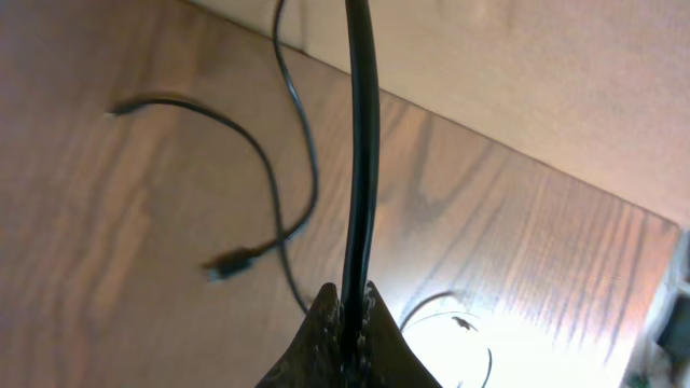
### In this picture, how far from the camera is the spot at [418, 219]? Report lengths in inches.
Roughly 12.1in from the viewpoint.

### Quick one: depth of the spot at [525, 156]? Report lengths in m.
Roughly 0.316m.

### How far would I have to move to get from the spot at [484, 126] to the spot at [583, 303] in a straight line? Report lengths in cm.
About 19.0cm, straight-line.

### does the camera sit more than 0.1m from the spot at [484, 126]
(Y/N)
Y

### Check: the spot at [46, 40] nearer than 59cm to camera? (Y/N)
Y

